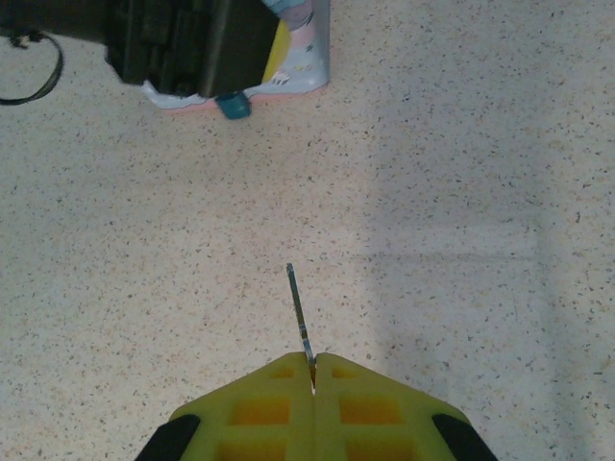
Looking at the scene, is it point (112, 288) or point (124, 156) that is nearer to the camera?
point (112, 288)

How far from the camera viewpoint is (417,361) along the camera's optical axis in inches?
9.83

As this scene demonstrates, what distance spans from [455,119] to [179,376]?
291mm

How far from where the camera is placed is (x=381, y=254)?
10.85 inches

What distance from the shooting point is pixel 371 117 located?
0.310m

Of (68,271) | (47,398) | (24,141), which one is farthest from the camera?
(24,141)

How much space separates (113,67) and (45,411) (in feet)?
0.932

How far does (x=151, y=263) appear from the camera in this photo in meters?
0.322

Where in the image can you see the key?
[299,317]

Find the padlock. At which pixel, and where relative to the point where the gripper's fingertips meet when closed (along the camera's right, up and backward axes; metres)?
(233, 104), offset (-0.067, 0.148, -0.233)

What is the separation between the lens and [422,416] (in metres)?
0.063

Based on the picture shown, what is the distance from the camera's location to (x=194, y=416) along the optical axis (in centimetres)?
6.4

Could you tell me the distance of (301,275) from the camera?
0.939 feet

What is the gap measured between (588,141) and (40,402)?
471 millimetres

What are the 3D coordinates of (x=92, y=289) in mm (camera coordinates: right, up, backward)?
(-191, -49, -329)

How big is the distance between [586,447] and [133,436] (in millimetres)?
303

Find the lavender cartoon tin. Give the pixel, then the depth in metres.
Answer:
[306,53], 0.292 metres

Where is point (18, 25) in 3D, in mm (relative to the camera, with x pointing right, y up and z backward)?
(-130, 94, -168)

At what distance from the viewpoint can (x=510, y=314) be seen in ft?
0.800

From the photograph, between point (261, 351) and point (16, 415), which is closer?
point (261, 351)
